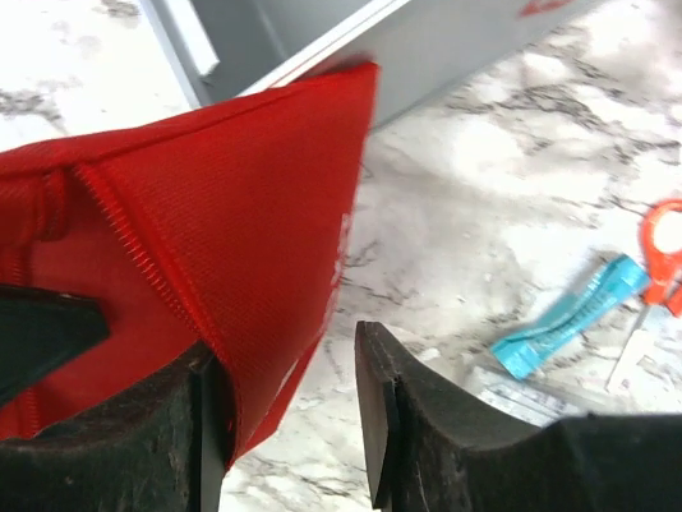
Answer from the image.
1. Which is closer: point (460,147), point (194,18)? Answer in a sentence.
Point (194,18) is nearer the lens.
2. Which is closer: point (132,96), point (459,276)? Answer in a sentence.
Point (459,276) is nearer the lens.
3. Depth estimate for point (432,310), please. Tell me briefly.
Roughly 263 millimeters from the viewpoint.
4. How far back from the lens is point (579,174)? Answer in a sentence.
Its depth is about 235 millimeters.
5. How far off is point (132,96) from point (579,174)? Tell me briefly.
Looks like 257 millimeters.
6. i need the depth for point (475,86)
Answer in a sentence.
The depth is 245 millimeters.
